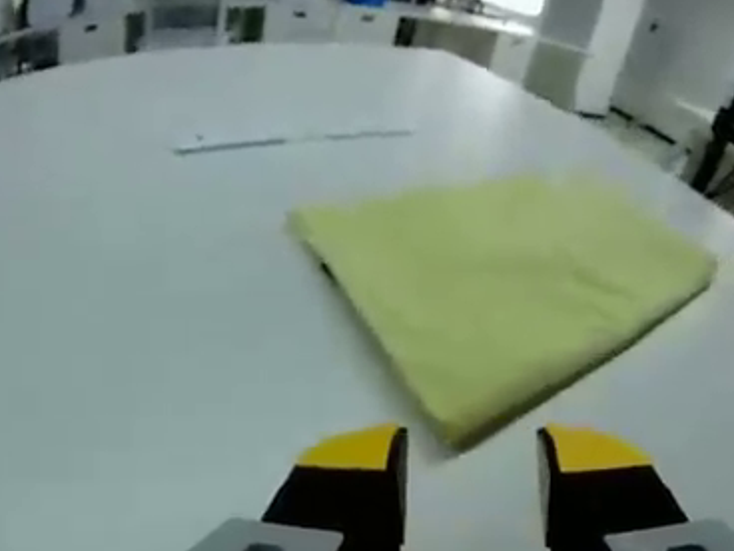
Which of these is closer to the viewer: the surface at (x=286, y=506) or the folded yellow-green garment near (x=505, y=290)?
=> The closer one is the surface at (x=286, y=506).
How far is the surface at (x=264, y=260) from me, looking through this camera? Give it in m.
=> It's 0.304 m away.
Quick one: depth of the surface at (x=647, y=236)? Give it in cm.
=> About 37.5 cm.
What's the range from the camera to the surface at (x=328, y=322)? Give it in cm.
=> Roughly 26.4 cm from the viewpoint.
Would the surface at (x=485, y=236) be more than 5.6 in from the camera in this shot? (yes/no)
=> Yes.
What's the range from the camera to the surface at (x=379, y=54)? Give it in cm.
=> The surface at (x=379, y=54) sits about 92.7 cm away.
